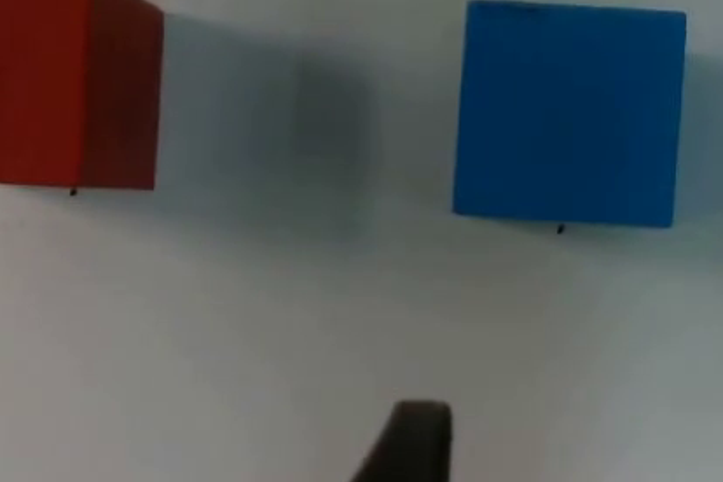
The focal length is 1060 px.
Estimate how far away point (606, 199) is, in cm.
23.8
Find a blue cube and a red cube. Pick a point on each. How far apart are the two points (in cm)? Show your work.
Blue cube: pixel (571, 112), depth ≈ 23.9 cm
Red cube: pixel (35, 79), depth ≈ 24.2 cm
Difference across the image ≈ 12.1 cm
Depth difference = 24.2 − 23.9 = 0.3 cm
Distance = √(difference across the image² + depth difference²) = √(12.1² + 0.3²) = 12.1 cm
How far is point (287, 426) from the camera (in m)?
0.291
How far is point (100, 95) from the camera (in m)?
0.250
